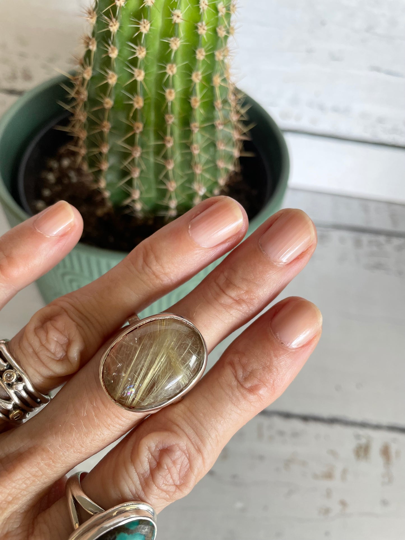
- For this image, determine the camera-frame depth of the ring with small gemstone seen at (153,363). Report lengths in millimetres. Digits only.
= 154
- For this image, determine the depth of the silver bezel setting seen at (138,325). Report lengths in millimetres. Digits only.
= 157
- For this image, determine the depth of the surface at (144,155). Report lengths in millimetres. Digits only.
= 189
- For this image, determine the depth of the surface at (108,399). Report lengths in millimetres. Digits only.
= 162
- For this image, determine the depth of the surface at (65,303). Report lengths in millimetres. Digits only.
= 173
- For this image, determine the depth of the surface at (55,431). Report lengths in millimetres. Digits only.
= 163
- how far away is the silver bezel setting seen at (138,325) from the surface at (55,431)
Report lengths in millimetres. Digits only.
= 35
